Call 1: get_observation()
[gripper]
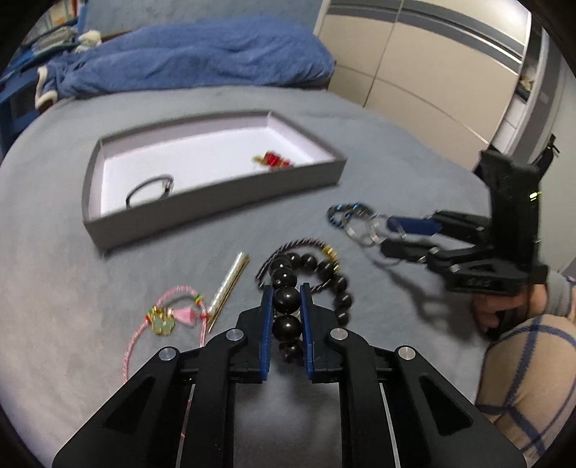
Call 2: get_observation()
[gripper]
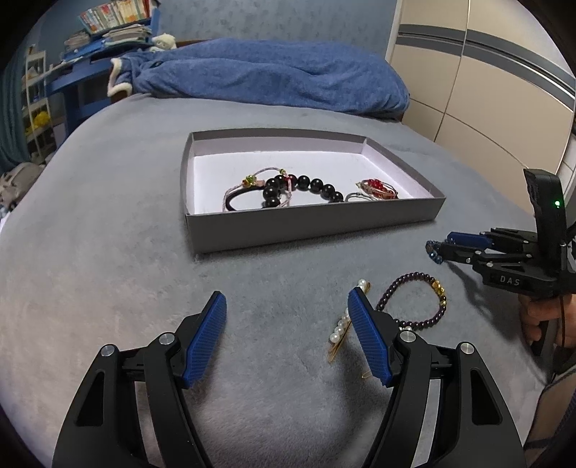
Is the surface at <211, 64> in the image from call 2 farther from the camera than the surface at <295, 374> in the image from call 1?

Yes.

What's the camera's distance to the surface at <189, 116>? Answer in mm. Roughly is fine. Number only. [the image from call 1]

271

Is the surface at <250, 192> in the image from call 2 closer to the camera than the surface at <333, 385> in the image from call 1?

No.

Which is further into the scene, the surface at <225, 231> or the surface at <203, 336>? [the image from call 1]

surface at <225, 231>

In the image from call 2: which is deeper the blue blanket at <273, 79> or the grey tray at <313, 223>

blue blanket

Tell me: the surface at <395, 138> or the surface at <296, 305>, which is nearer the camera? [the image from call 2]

surface at <296, 305>

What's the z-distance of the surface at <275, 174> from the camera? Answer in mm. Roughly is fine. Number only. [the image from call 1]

204

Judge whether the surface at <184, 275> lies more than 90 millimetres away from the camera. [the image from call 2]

Yes.

